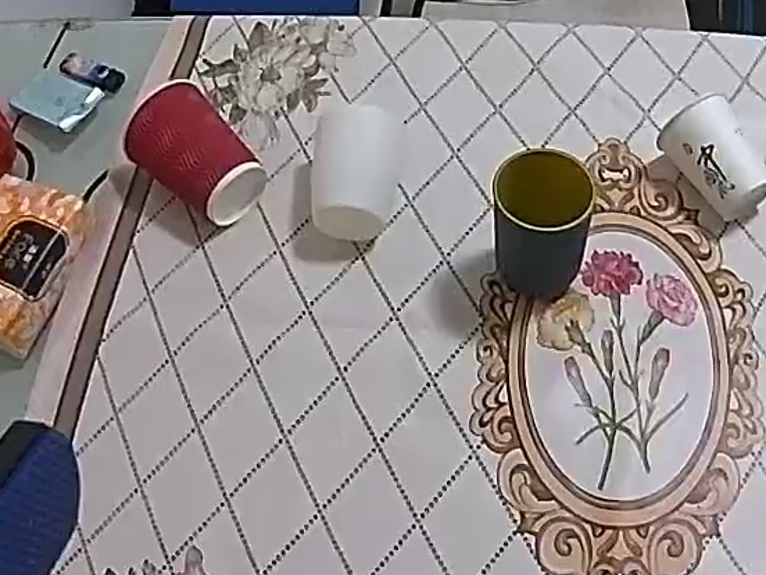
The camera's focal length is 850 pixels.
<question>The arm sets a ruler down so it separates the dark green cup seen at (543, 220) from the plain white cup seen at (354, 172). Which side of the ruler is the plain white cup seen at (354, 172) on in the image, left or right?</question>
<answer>left</answer>
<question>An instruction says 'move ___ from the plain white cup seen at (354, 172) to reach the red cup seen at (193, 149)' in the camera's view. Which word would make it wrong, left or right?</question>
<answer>right</answer>
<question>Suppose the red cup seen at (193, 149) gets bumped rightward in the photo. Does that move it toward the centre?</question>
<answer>yes</answer>
